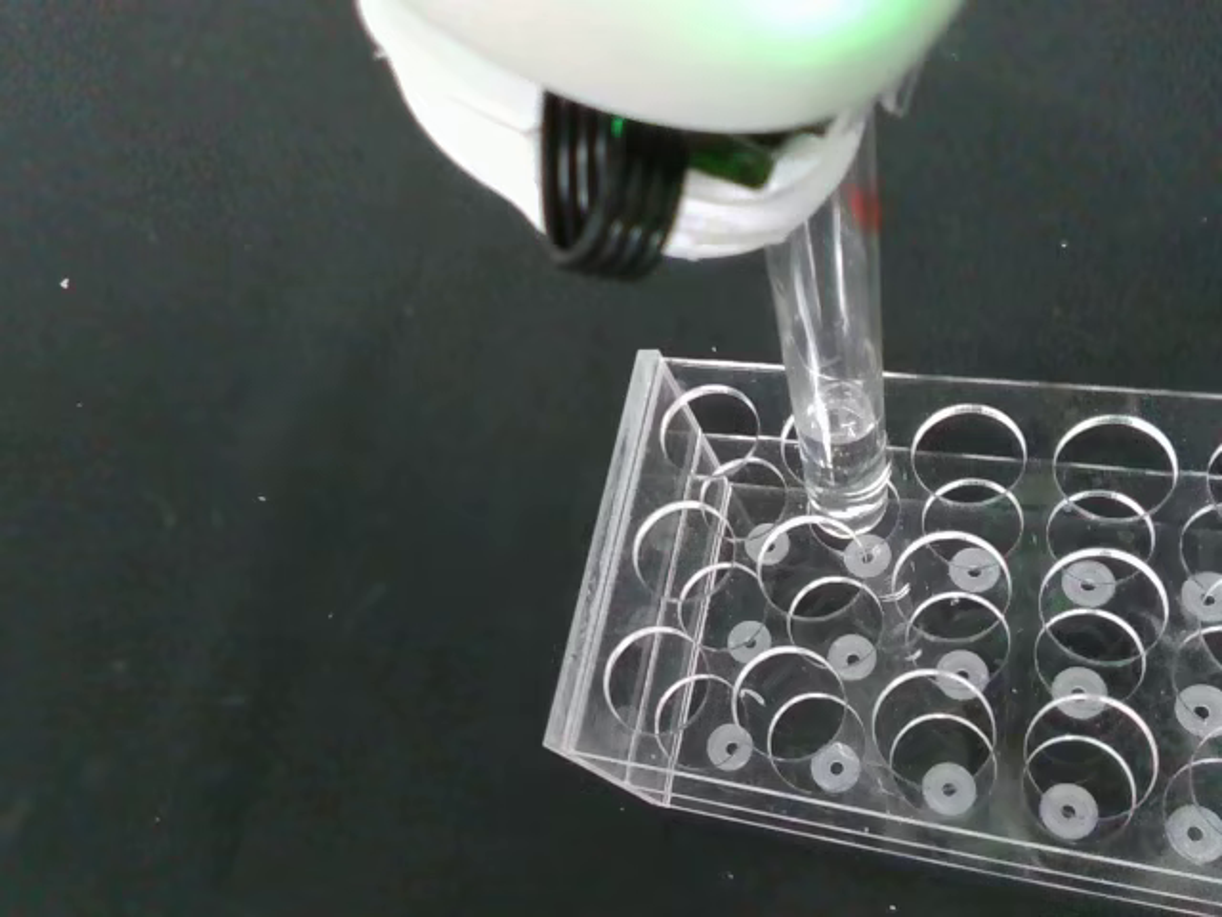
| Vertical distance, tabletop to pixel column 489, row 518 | 0 in |
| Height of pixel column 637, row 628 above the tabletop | 2 in |
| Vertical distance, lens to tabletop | 10 in |
